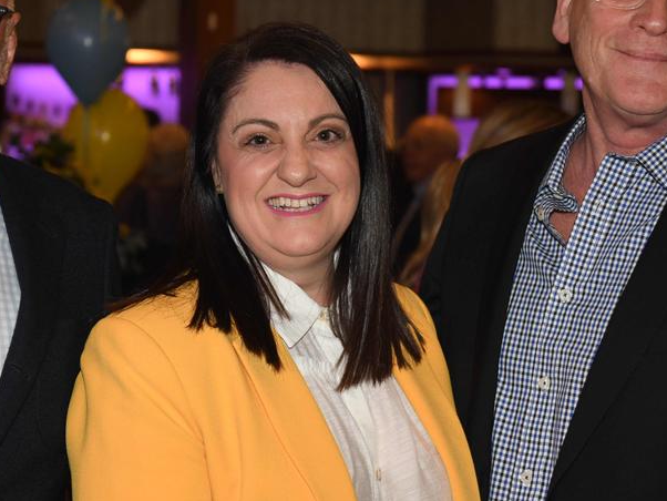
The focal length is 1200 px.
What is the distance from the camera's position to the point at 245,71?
80.7 inches

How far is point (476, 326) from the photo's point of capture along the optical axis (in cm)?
241

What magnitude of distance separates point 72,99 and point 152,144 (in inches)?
204

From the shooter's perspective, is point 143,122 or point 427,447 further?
point 143,122

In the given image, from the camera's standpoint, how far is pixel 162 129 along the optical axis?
667 cm

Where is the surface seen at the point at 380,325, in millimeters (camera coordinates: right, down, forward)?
(85, 136, 2199)

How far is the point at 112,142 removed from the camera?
253 inches

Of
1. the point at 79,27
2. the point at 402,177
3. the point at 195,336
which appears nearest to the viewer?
the point at 195,336

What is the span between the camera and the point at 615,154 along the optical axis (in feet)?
7.48

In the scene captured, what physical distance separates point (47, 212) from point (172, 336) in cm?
58

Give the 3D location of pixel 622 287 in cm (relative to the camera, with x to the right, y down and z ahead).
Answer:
(52, 7, 220)

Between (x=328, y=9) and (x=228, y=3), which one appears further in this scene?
(x=328, y=9)

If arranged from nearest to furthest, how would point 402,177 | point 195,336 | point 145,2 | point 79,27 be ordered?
point 195,336, point 79,27, point 402,177, point 145,2

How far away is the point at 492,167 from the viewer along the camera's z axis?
2.64 meters

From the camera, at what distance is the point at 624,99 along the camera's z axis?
220 centimetres

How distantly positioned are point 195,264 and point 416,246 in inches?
148

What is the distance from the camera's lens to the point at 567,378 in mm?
2186

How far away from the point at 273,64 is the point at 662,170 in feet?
2.49

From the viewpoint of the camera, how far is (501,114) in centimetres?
405

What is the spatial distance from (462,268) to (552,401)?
16.7 inches

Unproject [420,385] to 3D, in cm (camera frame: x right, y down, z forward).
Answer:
(16, 25, 223)

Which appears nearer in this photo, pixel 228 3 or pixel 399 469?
pixel 399 469

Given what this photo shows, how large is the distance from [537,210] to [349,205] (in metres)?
0.49
